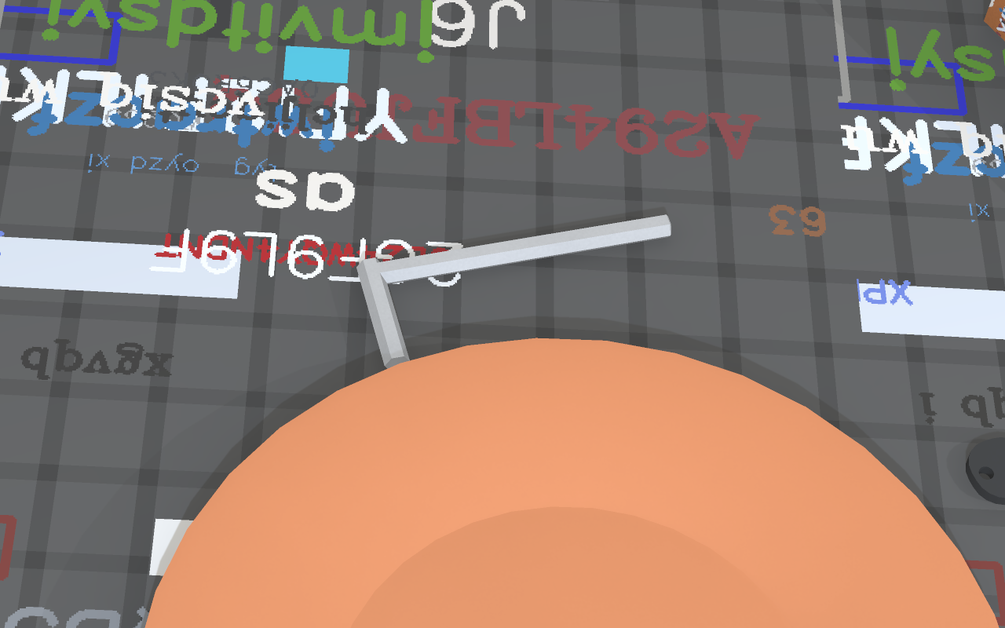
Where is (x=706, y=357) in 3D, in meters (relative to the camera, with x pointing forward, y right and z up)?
(0.613, 0.055, -0.012)

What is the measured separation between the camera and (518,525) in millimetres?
573

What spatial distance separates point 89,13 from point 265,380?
0.459 ft

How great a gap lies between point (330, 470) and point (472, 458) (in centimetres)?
3.6

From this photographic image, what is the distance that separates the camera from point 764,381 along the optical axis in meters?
0.610

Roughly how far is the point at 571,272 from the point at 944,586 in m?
0.136

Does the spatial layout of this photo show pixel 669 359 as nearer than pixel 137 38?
Yes

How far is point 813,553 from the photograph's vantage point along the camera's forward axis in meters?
0.569

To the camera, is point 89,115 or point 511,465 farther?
point 89,115

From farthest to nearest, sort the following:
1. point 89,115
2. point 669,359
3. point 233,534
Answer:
point 89,115, point 669,359, point 233,534

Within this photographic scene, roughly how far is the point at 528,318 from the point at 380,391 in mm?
54

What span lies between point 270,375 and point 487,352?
0.191 feet

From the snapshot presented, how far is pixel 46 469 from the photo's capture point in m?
0.576

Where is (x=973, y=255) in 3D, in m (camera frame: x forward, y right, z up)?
(0.641, 0.133, 0.016)

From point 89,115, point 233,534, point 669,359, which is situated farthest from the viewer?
point 89,115

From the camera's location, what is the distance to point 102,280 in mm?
612

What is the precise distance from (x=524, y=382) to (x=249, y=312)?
0.258 ft

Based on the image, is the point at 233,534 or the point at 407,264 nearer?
the point at 233,534

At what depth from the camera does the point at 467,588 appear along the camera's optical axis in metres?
0.561

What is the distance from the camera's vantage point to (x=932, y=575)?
564 millimetres

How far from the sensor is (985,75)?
682 millimetres

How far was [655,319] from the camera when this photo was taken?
0.619 m

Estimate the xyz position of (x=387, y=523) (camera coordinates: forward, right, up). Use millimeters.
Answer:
(566, -29, -52)
